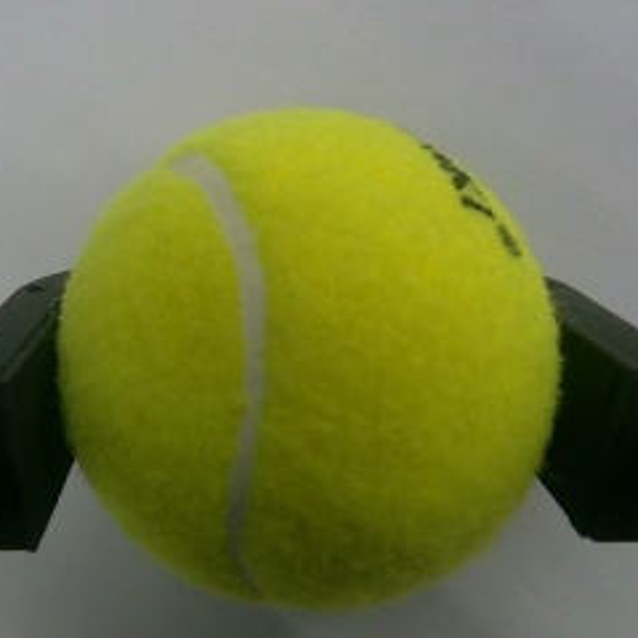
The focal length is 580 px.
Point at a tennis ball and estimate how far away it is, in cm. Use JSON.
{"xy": [312, 360], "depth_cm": 6.3}
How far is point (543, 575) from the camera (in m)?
0.12
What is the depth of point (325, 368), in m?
0.06
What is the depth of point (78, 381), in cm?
7.7
